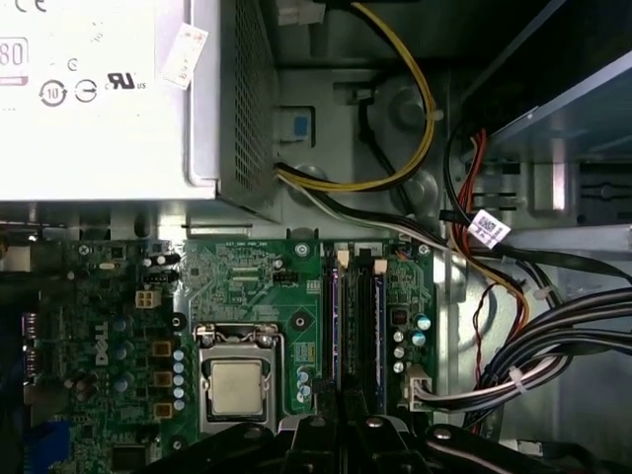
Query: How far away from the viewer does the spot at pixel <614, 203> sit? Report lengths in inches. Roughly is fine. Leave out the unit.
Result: 9
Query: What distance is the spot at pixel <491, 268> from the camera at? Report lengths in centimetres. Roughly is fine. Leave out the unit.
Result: 21
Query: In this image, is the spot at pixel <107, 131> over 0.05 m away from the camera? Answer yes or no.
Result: yes
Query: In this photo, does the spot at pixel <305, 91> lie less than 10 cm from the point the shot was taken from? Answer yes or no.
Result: no
